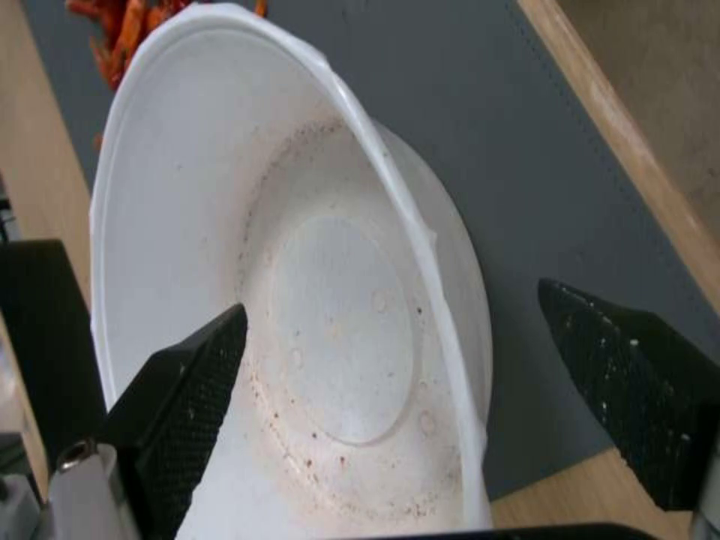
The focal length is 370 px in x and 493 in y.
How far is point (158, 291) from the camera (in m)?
0.240
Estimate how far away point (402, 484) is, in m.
0.227
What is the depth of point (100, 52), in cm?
35.7
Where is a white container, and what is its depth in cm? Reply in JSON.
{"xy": [251, 188], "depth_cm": 25.2}
